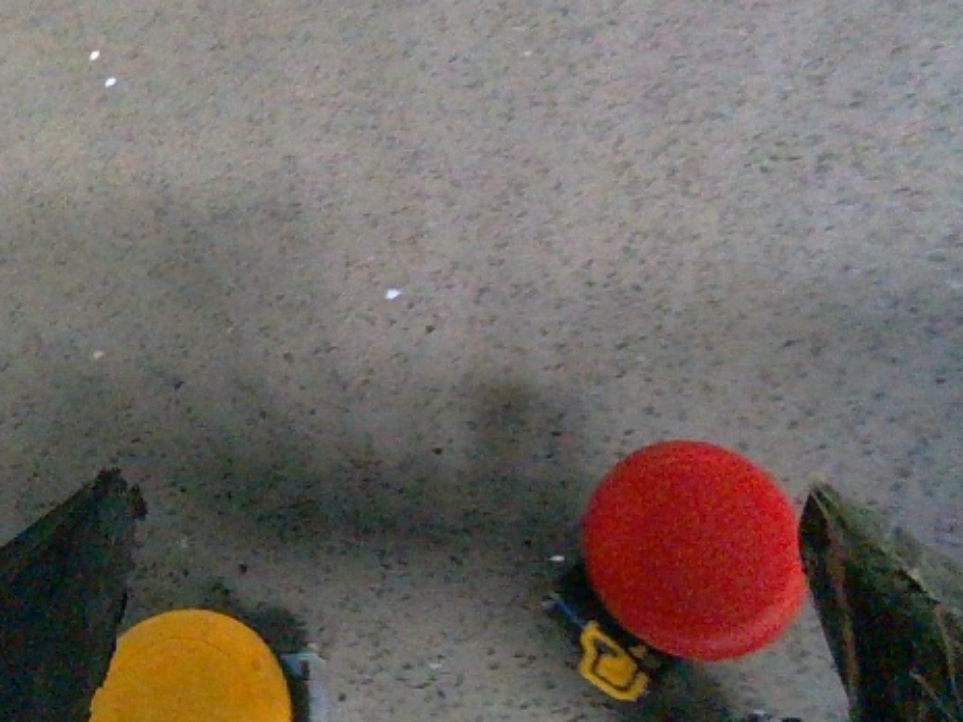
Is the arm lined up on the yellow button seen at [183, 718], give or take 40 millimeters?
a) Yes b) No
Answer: b
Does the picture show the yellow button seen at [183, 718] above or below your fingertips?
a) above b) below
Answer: b
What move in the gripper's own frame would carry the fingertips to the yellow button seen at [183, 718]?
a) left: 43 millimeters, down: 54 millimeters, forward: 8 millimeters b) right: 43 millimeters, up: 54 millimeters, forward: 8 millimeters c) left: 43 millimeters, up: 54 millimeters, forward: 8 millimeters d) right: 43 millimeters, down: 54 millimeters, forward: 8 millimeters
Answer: a
